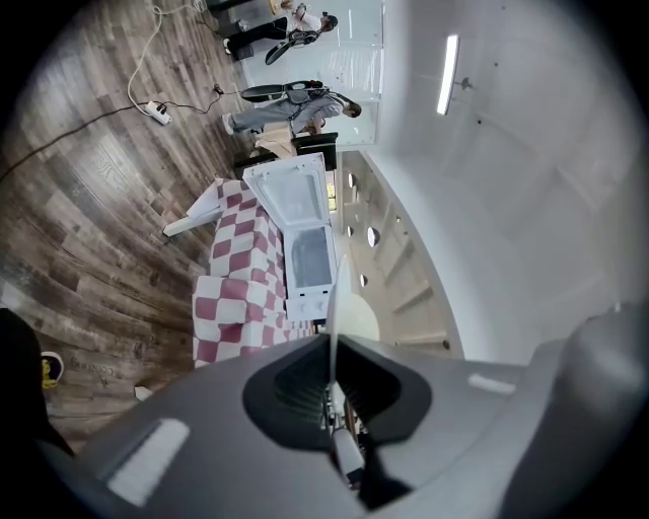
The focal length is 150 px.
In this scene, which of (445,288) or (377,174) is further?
(377,174)

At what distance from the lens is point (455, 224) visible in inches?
72.87

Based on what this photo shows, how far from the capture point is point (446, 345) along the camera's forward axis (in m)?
2.16

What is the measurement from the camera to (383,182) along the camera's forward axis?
2531mm

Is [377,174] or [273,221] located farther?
[377,174]

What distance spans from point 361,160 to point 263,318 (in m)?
5.13

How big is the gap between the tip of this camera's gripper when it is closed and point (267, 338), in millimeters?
430

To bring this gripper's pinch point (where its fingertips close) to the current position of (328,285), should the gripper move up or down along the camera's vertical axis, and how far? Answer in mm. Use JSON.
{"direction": "down", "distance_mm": 63}

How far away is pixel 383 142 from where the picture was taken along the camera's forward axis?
2.75m

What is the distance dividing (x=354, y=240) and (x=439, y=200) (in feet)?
11.99

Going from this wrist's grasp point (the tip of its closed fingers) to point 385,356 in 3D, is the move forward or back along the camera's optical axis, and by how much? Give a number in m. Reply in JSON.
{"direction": "back", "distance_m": 0.038}

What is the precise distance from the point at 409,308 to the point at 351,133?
213.11 inches

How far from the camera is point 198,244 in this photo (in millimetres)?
975

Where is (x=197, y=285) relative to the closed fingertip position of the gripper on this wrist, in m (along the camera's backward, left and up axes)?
(-0.281, 0.416, -0.028)

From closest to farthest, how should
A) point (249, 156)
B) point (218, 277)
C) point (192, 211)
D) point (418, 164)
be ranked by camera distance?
point (218, 277) → point (192, 211) → point (249, 156) → point (418, 164)

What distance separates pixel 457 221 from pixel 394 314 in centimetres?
458.7

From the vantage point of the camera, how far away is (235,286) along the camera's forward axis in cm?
40.7

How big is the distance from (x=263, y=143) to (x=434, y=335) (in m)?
5.35

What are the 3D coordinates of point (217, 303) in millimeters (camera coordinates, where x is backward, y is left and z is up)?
(-382, 322, -129)

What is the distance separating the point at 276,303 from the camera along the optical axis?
569 mm

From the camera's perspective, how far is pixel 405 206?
204.2cm

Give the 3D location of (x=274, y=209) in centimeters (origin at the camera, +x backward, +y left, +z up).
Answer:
(-56.9, 21.0, 19.8)

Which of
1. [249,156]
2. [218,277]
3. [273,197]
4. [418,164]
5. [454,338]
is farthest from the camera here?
[418,164]

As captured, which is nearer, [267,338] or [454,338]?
[267,338]

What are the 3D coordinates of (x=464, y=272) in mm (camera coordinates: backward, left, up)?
(-1487, -1660, -155)

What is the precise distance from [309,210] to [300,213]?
0.04 meters

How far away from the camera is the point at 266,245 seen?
1.825 ft
